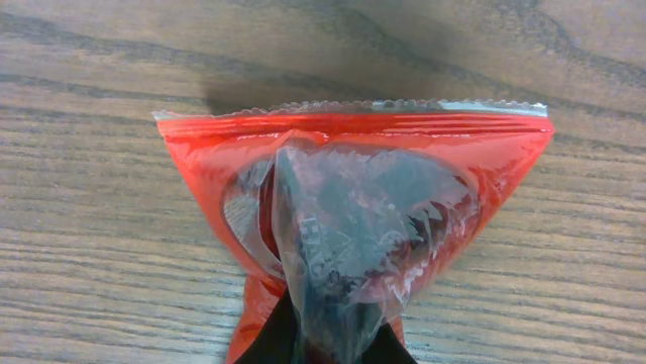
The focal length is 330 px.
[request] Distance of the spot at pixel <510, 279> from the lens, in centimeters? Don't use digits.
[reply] Thirteen centimetres
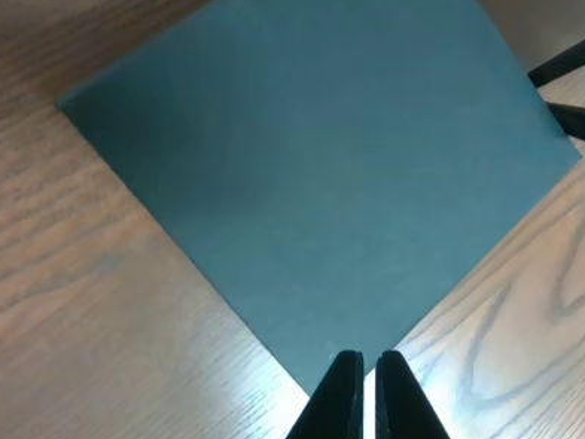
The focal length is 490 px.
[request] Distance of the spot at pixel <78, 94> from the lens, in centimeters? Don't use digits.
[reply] Twenty-one centimetres
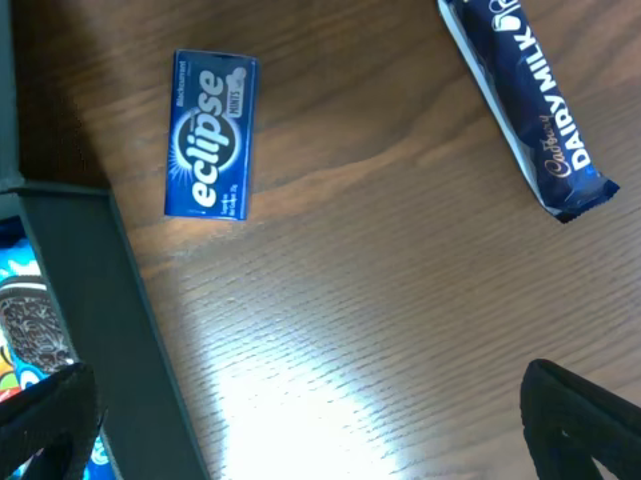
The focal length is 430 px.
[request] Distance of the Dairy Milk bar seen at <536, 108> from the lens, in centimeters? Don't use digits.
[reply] Twenty-one centimetres
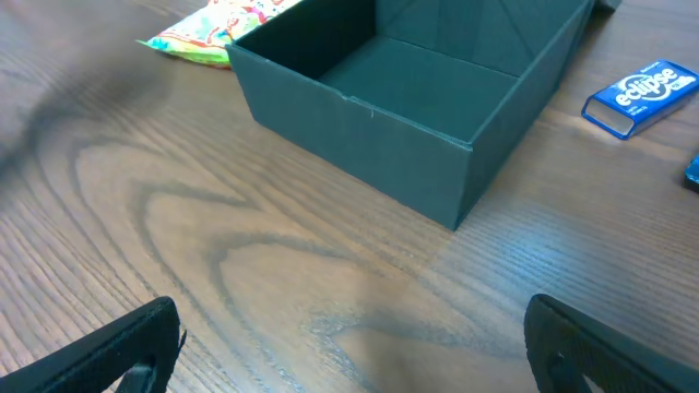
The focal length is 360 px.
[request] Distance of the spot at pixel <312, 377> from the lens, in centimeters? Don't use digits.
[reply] Nineteen centimetres
